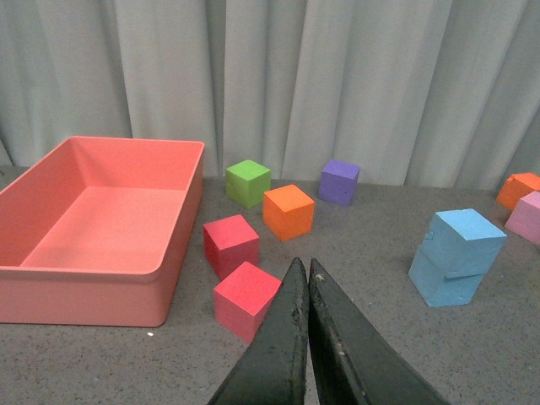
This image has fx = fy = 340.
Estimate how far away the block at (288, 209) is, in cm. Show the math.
Physical size ≈ 8.4 cm
Edge pixels: (281, 187), (297, 235)
Apparent size = √((297 - 281)² + (235 - 187)²) = 51 px
Distance from the camera = focal length × physical size / apparent size = 340 × 8.4 / 51 = 56.0 cm
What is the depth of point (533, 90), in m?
0.62
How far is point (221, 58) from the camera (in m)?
0.61
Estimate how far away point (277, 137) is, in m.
0.69
